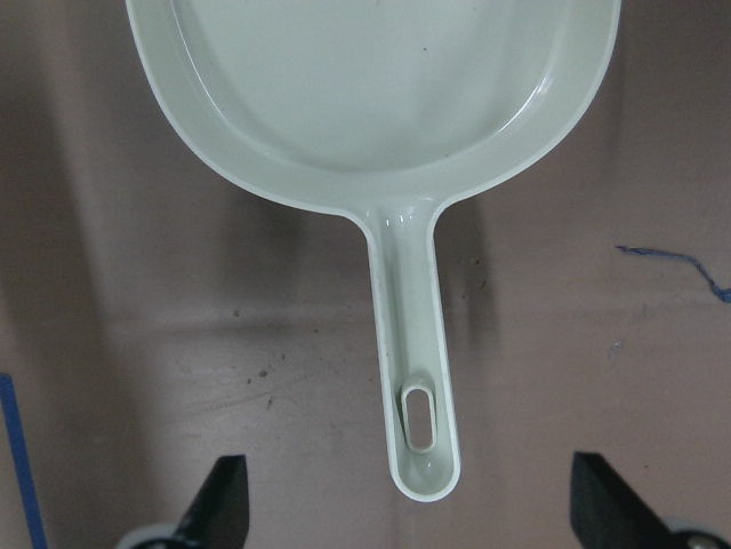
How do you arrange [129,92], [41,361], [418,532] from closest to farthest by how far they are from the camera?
1. [129,92]
2. [41,361]
3. [418,532]

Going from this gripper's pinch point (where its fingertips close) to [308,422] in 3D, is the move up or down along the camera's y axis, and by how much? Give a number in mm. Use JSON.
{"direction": "down", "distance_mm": 31}

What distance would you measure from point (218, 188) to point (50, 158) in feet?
0.300

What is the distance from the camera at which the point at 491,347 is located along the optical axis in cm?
30.6

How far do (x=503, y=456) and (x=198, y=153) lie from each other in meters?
0.243

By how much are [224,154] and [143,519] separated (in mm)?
240

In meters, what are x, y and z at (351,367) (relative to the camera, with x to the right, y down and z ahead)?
(-0.010, 0.054, 0.309)

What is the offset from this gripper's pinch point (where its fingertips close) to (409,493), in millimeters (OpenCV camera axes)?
(5, 33, 60)

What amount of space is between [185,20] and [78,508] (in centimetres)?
29.5

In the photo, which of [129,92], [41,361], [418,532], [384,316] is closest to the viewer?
[384,316]

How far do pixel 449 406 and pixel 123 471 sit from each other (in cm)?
21.9

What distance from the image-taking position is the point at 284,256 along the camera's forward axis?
0.969 ft

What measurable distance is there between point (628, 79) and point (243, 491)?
26.6 centimetres

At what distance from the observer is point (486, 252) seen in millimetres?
294

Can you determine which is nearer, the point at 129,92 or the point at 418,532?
the point at 129,92

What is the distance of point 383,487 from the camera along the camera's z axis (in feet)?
1.069

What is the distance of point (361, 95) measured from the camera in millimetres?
275

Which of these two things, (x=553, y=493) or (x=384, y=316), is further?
(x=553, y=493)

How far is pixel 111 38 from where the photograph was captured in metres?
0.272

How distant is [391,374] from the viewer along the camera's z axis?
0.220 meters

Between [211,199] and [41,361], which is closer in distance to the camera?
[211,199]

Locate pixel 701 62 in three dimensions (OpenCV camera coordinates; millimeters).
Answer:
(172, -109, 272)

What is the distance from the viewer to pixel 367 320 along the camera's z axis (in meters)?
0.303

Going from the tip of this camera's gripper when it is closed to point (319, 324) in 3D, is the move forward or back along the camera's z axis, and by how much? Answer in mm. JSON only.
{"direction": "forward", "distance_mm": 144}

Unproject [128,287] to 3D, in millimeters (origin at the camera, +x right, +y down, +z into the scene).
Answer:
(-135, 7, 300)

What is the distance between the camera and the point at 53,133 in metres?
0.282

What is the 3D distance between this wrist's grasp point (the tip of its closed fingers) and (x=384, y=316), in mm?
73
